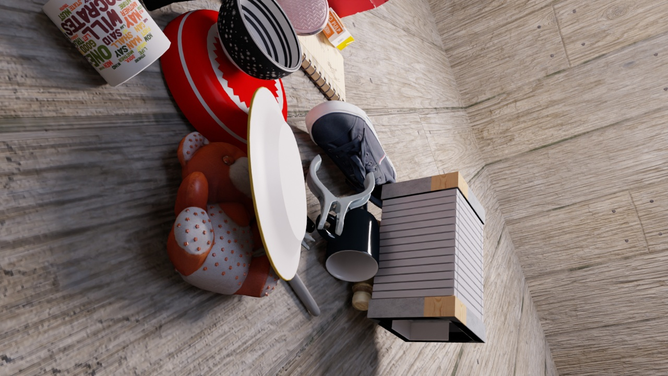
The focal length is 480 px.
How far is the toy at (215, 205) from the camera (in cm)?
52.7
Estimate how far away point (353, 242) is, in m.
0.736
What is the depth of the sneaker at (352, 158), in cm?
88.2
